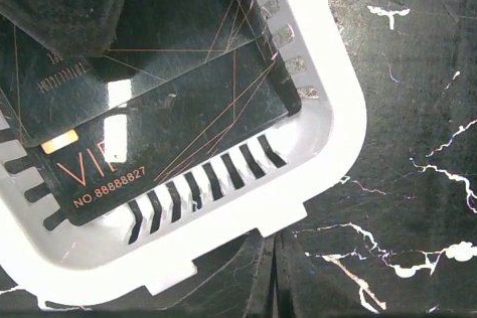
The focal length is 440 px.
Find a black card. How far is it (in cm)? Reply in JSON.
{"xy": [200, 114], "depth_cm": 14.3}
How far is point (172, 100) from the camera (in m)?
0.141
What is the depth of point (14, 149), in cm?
12.7
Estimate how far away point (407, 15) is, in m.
0.161
